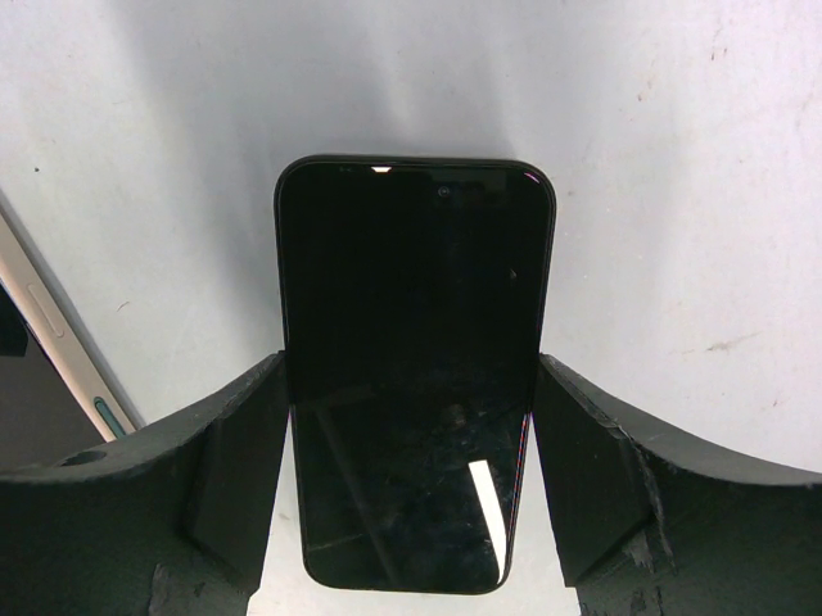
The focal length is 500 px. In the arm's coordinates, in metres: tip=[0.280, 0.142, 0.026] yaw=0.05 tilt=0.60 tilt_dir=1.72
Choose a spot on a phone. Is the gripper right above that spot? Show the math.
Phone: at (415, 259)
Going straight down, the gripper lands at: (412, 368)
Gap right in the image ~ 0.003 m
Gap up in the image ~ 0.034 m
Image right, in the arm's axes = (cos(yaw), sin(yaw)) = (cos(0.05), sin(0.05)) = (0.999, 0.050)
Image up, in the arm's axes = (-sin(yaw), cos(yaw)) = (-0.050, 0.999)
Move = gap right * image right + gap up * image up = 0.003 * (0.999, 0.050) + 0.034 * (-0.050, 0.999) = (0.001, 0.034) m
Goal = tip + move = (0.280, 0.142) + (0.001, 0.034) = (0.281, 0.176) m
Length of the move = sqrt(0.001**2 + 0.034**2) = 0.034 m
Lined up (within 0.02 m)? 0.034 >= 0.02, so no
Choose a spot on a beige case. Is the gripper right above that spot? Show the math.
Beige case: at (27, 289)
Going straight down, the gripper lands at: (412, 368)
Gap right in the image ~ -0.116 m
Gap up in the image ~ 0.024 m
Image right, in the arm's axes = (cos(yaw), sin(yaw)) = (cos(0.05), sin(0.05)) = (0.999, 0.050)
Image up, in the arm's axes = (-sin(yaw), cos(yaw)) = (-0.050, 0.999)
Move = gap right * image right + gap up * image up = -0.116 * (0.999, 0.050) + 0.024 * (-0.050, 0.999) = (-0.117, 0.018) m
Goal = tip + move = (0.280, 0.142) + (-0.117, 0.018) = (0.163, 0.160) m
Length of the move = sqrt((-0.117)**2 + 0.018**2) = 0.118 m
Lined up (within 0.02 m)? 0.118 >= 0.02, so no
